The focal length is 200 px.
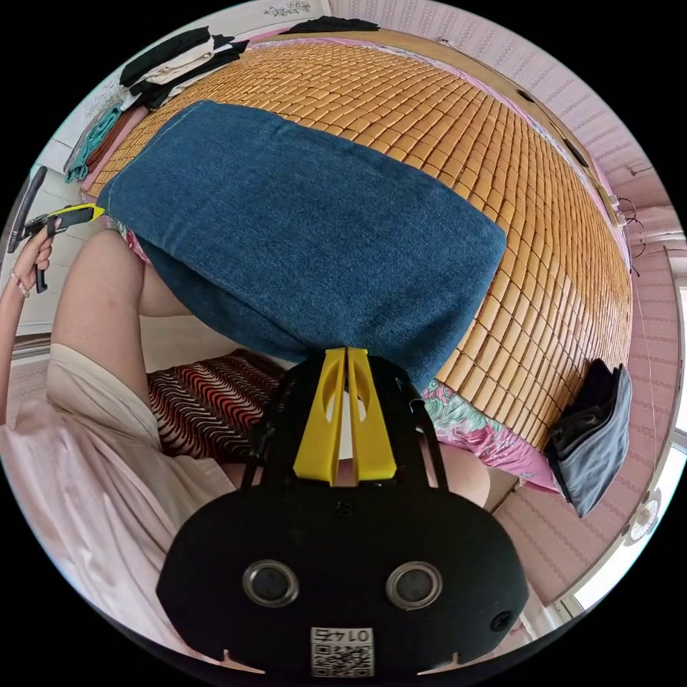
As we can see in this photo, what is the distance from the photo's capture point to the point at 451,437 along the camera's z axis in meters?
0.28

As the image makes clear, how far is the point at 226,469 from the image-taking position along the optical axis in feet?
0.72

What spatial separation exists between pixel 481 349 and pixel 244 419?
448 mm

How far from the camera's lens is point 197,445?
259mm

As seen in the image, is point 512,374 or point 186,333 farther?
point 186,333

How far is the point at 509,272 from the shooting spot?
222 millimetres

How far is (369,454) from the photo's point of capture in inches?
2.52

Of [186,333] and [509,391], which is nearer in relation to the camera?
[509,391]

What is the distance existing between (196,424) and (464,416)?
441 millimetres

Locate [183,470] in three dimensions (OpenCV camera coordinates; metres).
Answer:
(-0.225, 0.167, 0.198)

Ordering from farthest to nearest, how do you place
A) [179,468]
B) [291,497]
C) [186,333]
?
[186,333] → [179,468] → [291,497]

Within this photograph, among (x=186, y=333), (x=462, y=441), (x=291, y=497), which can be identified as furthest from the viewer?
(x=186, y=333)

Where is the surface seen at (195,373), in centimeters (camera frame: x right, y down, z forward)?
(-36.4, 5.4, 41.1)

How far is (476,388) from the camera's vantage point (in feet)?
0.78

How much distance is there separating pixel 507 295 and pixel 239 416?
529 millimetres

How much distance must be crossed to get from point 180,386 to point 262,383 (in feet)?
0.83

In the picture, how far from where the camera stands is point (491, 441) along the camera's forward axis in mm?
257

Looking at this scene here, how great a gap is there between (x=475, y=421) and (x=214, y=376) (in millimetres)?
561

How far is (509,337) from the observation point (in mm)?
232

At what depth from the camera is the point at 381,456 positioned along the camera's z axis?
0.06 m

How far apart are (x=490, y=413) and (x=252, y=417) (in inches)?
17.87

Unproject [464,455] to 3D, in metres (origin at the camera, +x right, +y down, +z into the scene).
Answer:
(0.197, 0.172, 0.273)

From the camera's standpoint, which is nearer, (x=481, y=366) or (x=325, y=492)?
(x=325, y=492)
